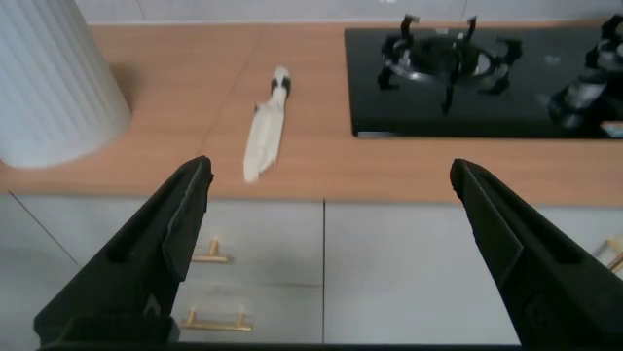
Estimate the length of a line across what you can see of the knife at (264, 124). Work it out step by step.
True span ≈ 4.7 cm
Opposite edges: (251, 122), (283, 128)
Span in pixels = √((283 − 251)² + (128 − 122)²) = 33 px
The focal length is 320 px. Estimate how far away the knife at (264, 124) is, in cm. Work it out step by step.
Distance from the camera = focal length × true span / span in pixels = 320 × 4.7 / 33 = 45.6 cm
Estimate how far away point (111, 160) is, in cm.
39.8
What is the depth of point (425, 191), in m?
0.368
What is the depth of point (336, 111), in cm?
48.6
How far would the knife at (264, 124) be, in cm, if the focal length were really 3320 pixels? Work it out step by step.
Distance from the camera = focal length × true span / span in pixels = 3320 × 4.7 / 33 = 472.8 cm
